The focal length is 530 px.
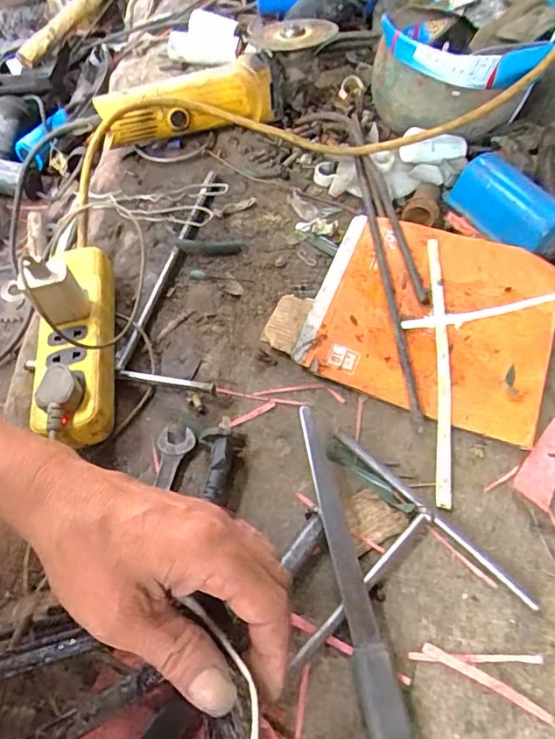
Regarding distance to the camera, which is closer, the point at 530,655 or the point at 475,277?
the point at 530,655

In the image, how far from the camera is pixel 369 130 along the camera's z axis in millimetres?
649

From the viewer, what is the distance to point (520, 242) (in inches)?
21.25

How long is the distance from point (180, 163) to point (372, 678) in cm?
56.0

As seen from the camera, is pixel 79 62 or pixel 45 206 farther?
pixel 79 62

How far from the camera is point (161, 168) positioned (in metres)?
0.623

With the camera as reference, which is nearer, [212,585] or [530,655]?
[212,585]

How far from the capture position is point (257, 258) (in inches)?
21.19

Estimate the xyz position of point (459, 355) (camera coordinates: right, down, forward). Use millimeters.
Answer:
(158, -12, 469)

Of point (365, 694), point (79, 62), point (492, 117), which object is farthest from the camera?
point (79, 62)

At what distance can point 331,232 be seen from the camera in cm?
55.3

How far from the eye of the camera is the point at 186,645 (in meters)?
0.237

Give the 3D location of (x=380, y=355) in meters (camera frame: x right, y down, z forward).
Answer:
(0.088, -0.012, 0.461)

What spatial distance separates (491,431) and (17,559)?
1.223ft

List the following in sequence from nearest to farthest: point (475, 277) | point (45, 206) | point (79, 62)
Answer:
point (475, 277)
point (45, 206)
point (79, 62)

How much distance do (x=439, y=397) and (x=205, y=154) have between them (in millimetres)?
403

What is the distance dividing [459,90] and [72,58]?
739 mm

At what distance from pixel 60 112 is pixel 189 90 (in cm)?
38.1

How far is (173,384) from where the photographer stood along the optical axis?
1.420 ft

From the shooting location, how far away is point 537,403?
43.8 centimetres

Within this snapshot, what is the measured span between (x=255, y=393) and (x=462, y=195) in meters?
0.313

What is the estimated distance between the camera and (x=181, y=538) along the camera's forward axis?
0.239m

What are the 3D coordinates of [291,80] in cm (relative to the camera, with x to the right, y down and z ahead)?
(1.6, -34.0, 62.3)
